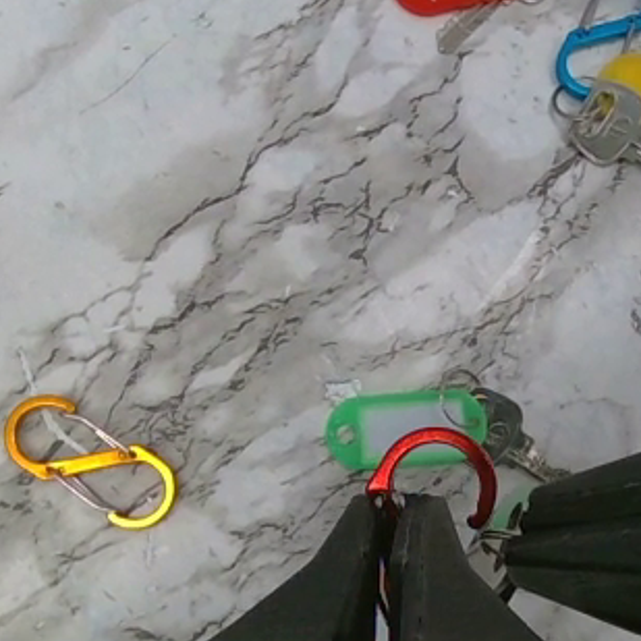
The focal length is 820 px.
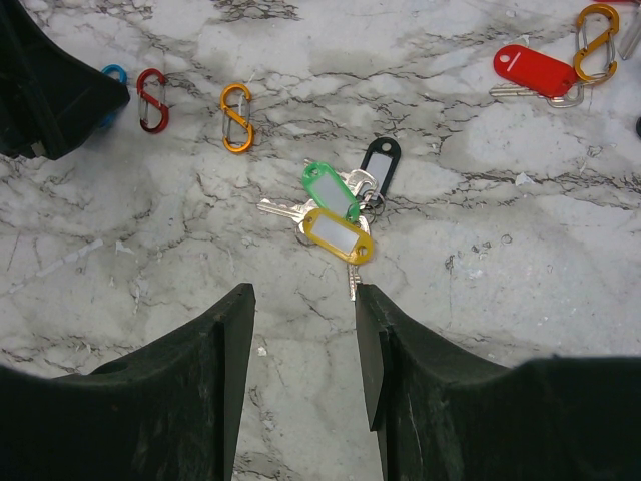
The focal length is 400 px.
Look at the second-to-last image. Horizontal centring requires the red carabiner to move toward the left.
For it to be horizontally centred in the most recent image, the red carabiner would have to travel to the right.
